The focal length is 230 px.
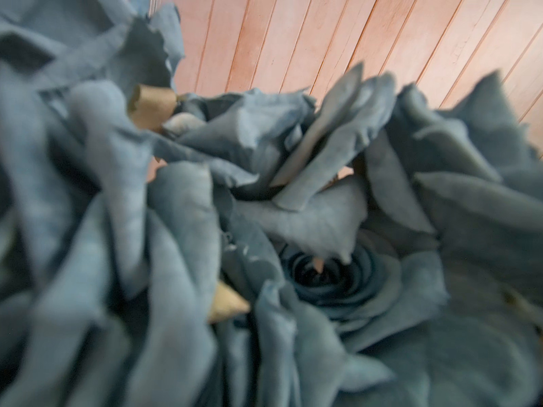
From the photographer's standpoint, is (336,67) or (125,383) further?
(336,67)

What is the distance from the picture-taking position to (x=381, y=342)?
3.21 inches

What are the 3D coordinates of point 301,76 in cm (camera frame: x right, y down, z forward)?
(6.3, -26.2, 52.6)

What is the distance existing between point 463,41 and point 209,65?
20.00 inches

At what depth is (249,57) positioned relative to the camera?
517 mm

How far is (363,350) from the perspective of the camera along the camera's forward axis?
0.08 metres

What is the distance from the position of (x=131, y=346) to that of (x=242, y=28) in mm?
595

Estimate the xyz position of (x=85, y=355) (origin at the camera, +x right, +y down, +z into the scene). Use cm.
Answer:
(-4.1, 3.1, 4.5)

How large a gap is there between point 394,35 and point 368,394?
23.49 inches

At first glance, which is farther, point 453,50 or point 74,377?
point 453,50

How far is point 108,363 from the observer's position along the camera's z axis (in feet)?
0.15

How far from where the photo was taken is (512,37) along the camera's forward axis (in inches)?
19.06

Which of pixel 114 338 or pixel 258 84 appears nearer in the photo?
pixel 114 338

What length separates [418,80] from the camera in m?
0.52

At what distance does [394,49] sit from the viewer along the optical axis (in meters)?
0.50

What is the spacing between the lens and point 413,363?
73 mm
